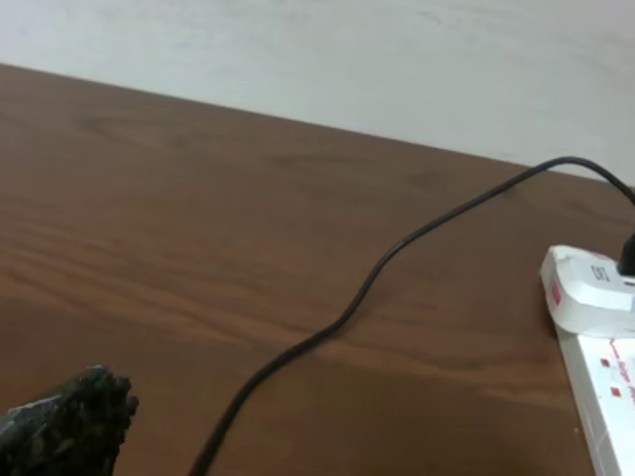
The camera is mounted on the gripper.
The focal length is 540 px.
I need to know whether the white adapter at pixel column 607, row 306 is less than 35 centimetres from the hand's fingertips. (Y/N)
Y.
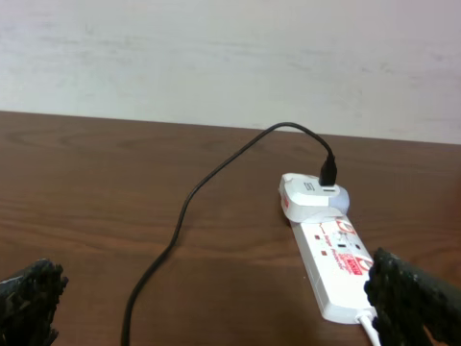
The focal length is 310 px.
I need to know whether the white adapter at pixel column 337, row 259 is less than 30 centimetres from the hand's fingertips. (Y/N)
Y.
